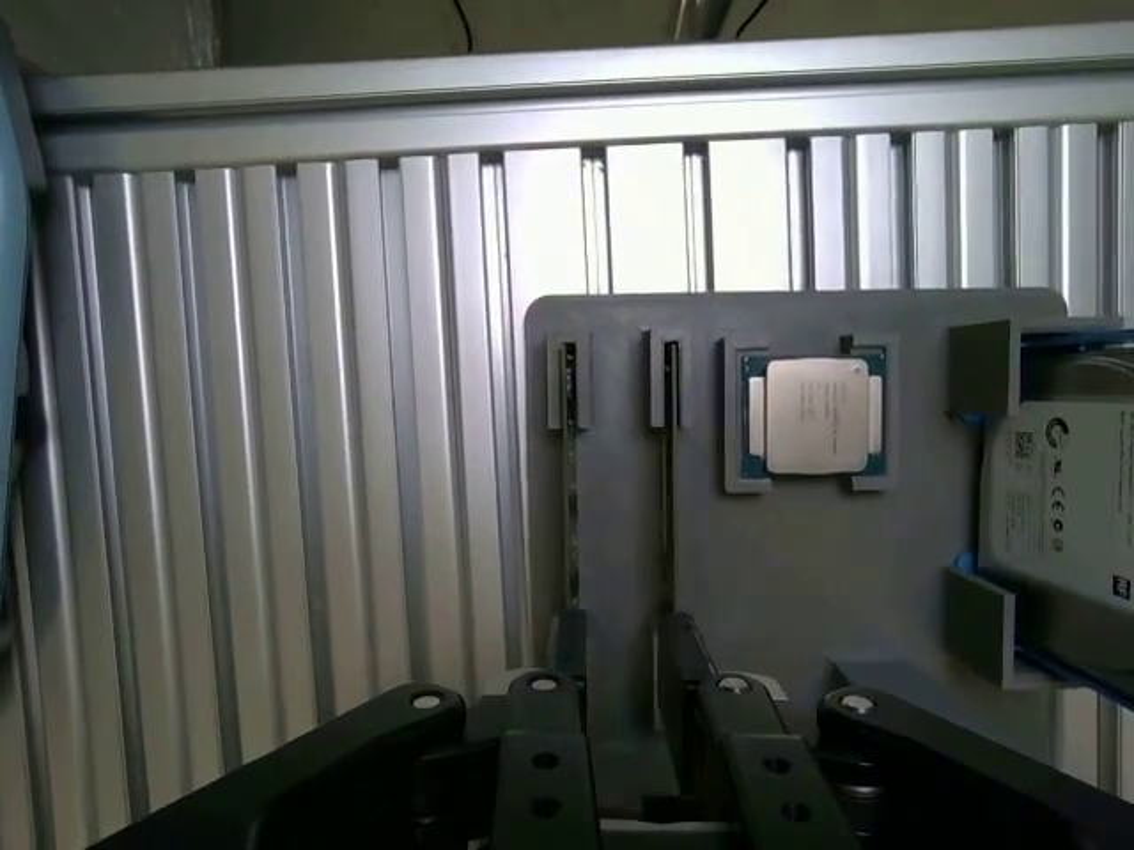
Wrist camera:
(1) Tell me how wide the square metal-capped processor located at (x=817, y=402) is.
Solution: 3.8 cm
